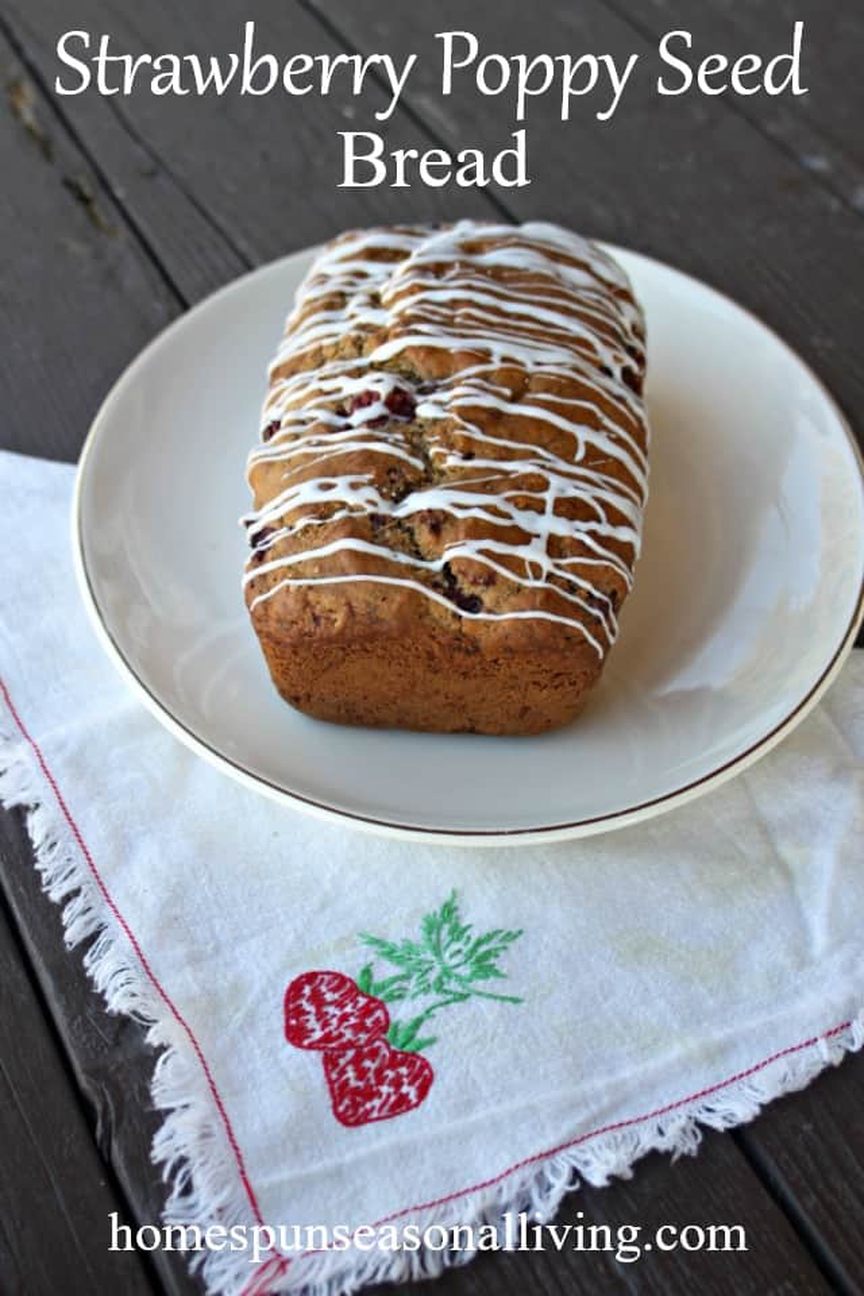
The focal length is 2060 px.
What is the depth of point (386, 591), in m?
0.59
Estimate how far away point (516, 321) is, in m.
0.64
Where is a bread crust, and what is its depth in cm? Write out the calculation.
Position in the image: (448, 481)
Endpoints: (408, 724), (493, 226)
Apparent size = sqrt((493 - 408)**2 + (724 - 226)**2) = 505 px
True size ~ 15.0 cm
Distance = focal length * true size / apparent size = 2060 * 15.0 / 505 = 61.2 cm
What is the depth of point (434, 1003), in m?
0.57
